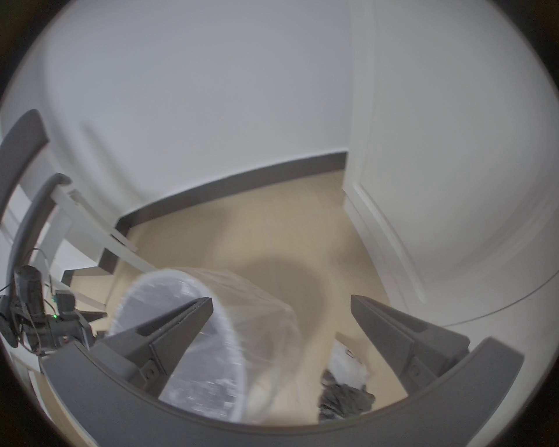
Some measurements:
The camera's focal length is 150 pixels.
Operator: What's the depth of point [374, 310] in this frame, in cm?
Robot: approx. 6.6 centimetres
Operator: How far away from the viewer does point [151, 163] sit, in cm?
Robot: approx. 44.0 centimetres
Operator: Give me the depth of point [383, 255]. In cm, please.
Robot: approx. 30.1 centimetres
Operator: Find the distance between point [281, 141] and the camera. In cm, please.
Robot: approx. 49.3 centimetres
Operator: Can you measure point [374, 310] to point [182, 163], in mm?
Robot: approx. 641 millimetres
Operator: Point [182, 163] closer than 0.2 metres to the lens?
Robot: no
